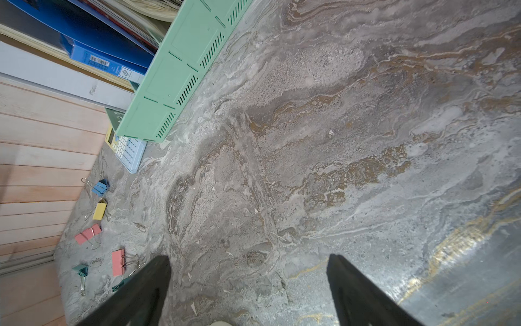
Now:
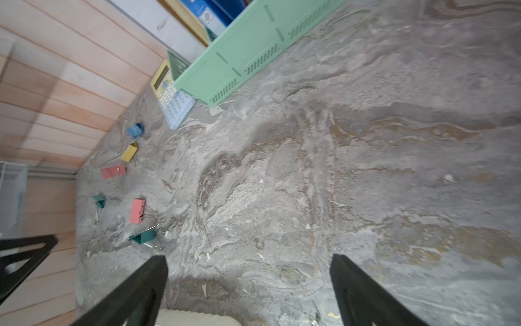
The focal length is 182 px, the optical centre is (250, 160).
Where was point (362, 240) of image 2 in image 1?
[294, 204]
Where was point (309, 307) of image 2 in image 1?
[275, 279]
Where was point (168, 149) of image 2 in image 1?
[134, 193]
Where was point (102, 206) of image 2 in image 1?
[85, 274]
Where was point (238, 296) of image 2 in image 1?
[221, 299]
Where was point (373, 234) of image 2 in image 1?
[299, 196]
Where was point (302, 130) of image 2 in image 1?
[231, 135]
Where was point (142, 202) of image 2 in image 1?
[121, 252]
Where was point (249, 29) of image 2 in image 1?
[163, 71]
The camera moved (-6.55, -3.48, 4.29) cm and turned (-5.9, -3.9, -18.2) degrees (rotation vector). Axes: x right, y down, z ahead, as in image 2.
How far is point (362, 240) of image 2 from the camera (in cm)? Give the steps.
Same point in image 1: (294, 204)
Lens distortion: small, but non-square pixels can throw off triangulation
Depth ≈ 20.2 cm
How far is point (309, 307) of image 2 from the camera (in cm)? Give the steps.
Same point in image 1: (275, 279)
Lens distortion: small, but non-square pixels can throw off triangulation
Depth ≈ 22.1 cm
